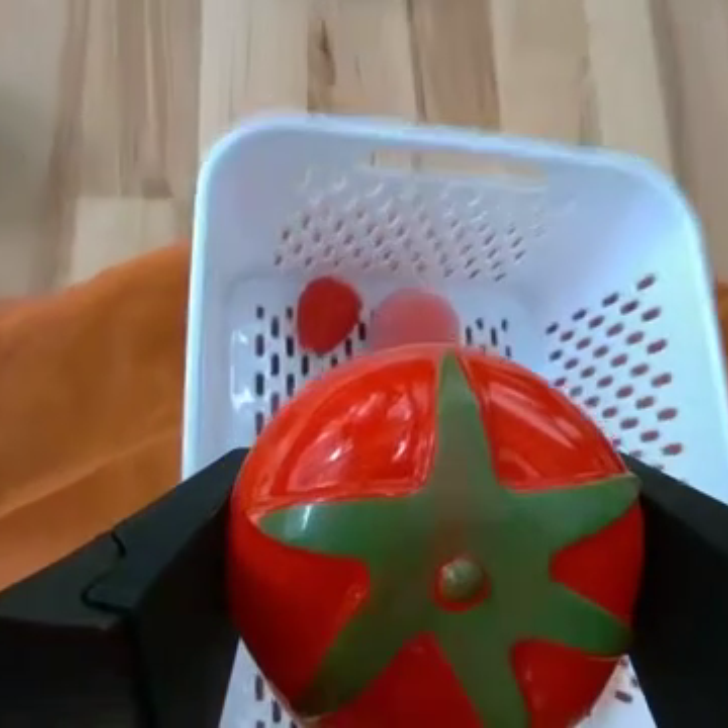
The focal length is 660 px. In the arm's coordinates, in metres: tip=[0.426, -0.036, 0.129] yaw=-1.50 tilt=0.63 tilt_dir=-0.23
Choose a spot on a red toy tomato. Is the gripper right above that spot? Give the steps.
Red toy tomato: at (435, 555)
Where the gripper would land: (434, 484)
Error right in the picture: about -0.010 m
Error up in the picture: about -0.011 m
Picture right, in the arm's axes = (cos(yaw), sin(yaw)) = (cos(-1.50), sin(-1.50)) = (0.071, -0.997)
Picture up, in the arm's axes = (-sin(yaw), cos(yaw)) = (0.997, 0.071)
Move = error right * picture right + error up * picture up = -0.010 * (0.071, -0.997) + (-0.011) * (0.997, 0.071) = (-0.012, 0.009) m
Goal = tip + move = (0.426, -0.036) + (-0.012, 0.009) = (0.414, -0.027) m
Distance to move = sqrt((-0.012)^2 + 0.009^2) = 0.015 m
Lined up (within 0.02 m)? 0.015 < 0.02, so yes
